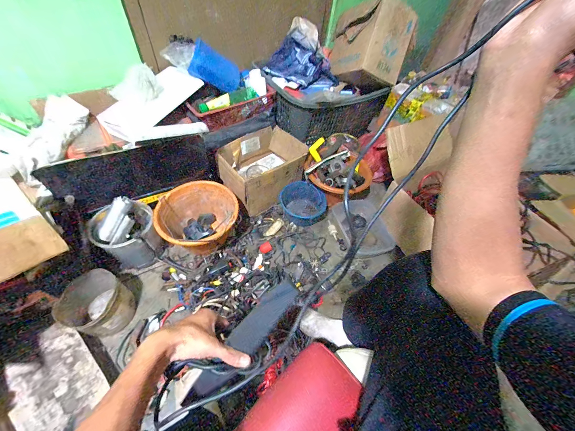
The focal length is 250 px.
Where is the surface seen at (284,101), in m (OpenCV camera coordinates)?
(-0.014, -0.464, 1.016)

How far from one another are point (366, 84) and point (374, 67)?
72 mm

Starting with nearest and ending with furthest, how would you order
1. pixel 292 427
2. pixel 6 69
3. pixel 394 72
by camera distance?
pixel 292 427 < pixel 6 69 < pixel 394 72

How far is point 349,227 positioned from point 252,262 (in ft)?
1.27

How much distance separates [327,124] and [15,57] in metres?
1.01

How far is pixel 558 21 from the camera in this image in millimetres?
179

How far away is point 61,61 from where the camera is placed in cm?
77.9

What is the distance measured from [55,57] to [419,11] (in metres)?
1.22

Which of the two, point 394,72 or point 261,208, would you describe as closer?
point 261,208

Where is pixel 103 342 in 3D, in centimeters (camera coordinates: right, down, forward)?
(-51.8, 35.8, 70.4)

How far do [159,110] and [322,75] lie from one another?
2.235 feet

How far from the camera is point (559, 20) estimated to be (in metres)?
0.18

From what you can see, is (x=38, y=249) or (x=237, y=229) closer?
(x=38, y=249)

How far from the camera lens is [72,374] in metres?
0.64

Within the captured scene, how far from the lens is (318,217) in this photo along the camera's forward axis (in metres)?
0.99

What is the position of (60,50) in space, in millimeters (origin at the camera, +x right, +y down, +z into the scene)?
(-696, -505, 765)

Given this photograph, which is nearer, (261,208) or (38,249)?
(38,249)

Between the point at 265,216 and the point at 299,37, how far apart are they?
0.81m

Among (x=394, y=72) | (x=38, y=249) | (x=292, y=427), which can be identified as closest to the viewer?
(x=292, y=427)

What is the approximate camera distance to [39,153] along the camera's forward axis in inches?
27.82

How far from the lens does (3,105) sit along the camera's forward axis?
755 mm

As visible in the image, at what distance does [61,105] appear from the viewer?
78.6cm

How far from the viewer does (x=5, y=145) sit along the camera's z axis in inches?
28.25
